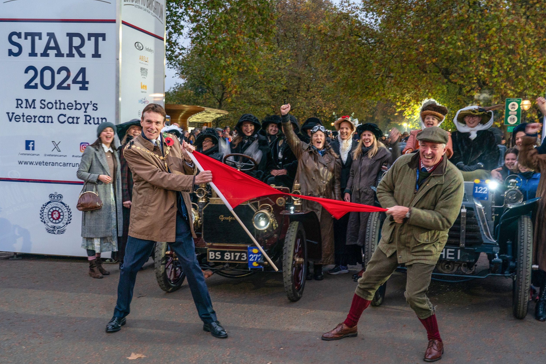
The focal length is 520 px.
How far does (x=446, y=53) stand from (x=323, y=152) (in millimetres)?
14314

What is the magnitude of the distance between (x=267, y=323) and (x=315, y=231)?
1.67 m

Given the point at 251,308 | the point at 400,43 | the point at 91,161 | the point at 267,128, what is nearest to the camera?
the point at 251,308

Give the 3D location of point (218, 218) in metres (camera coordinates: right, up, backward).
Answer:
(-0.62, -0.42, -5.89)

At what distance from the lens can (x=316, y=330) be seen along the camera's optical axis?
4.79m

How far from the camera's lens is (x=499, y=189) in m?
6.35

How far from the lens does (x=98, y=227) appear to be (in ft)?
22.3

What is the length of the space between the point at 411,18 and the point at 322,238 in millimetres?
15680

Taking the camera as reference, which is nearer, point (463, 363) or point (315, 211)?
point (463, 363)

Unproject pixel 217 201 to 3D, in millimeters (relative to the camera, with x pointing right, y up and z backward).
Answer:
(-635, -219, -5918)

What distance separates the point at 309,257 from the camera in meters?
6.38

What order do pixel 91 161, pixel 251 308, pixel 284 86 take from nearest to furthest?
pixel 251 308
pixel 91 161
pixel 284 86

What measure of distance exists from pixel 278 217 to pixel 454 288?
235 centimetres

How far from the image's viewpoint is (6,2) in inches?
293

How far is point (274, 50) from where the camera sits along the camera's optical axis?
3084 centimetres

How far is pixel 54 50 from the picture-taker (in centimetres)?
735

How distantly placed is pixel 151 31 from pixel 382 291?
544cm

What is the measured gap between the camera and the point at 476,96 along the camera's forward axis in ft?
67.3

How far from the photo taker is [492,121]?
6813 millimetres

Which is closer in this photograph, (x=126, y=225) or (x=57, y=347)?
(x=57, y=347)

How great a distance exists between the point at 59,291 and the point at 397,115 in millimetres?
46409

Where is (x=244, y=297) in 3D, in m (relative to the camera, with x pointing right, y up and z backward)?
(-0.33, -1.31, -5.85)

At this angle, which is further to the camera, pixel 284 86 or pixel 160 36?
pixel 284 86
